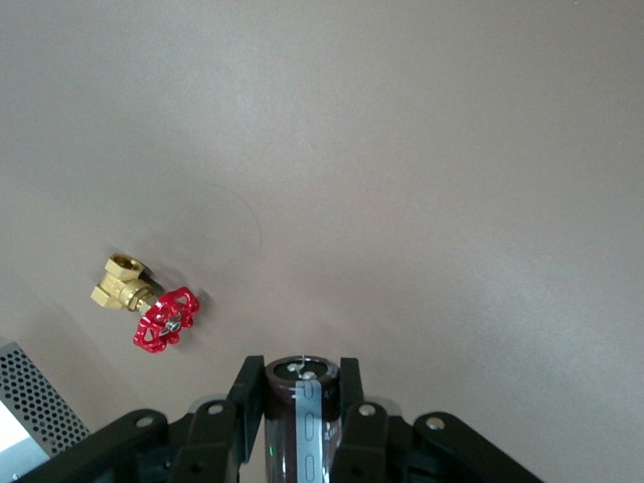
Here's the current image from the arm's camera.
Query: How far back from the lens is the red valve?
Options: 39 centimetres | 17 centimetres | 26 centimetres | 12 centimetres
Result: 26 centimetres
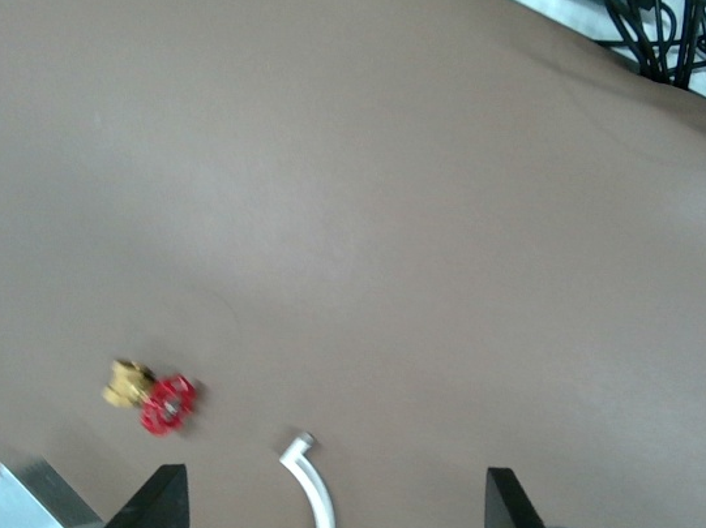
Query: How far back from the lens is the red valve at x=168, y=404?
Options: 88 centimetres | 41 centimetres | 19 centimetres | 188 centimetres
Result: 41 centimetres
